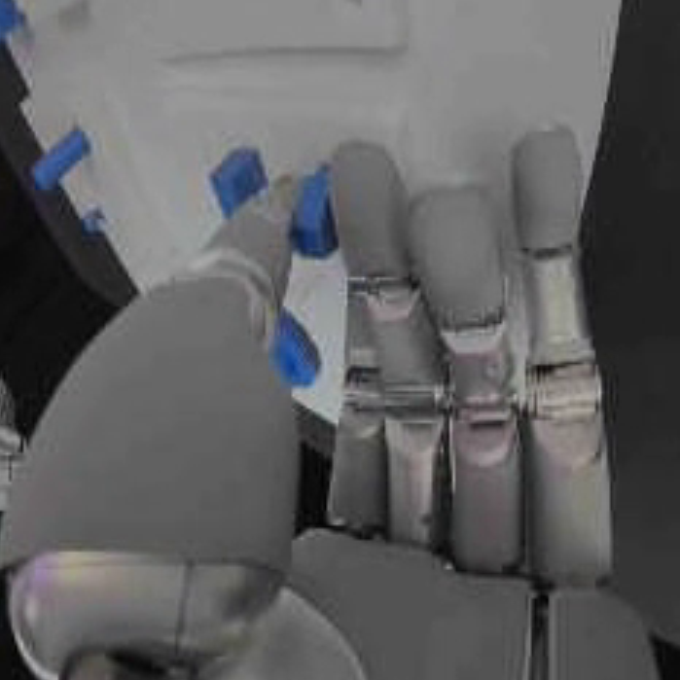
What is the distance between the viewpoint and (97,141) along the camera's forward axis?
0.658ft

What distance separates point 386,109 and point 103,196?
0.808 feet

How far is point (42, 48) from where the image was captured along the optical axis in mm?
186

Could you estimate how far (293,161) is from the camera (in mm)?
130

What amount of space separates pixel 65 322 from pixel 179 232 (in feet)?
3.437

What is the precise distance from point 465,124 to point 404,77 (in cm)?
2.0

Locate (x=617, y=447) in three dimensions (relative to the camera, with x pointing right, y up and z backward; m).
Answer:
(0.123, -0.040, -0.149)

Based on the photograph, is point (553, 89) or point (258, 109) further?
point (258, 109)

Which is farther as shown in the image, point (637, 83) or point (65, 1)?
point (65, 1)

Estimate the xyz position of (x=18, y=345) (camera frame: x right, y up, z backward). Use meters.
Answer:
(-0.969, -0.030, -0.954)

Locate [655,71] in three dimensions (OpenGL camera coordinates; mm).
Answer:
(71, 46, -63)

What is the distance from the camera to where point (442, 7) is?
8.0cm

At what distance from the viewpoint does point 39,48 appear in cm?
18.8

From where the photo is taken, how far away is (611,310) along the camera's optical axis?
11.2 cm

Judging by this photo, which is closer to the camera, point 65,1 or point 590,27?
point 590,27

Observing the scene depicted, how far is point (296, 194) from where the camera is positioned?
121mm

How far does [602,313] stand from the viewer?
114mm

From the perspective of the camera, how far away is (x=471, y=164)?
0.104 metres

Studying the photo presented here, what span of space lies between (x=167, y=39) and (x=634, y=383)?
202mm

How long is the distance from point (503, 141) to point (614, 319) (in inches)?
2.48

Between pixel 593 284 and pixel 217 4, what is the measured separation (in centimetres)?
13.9
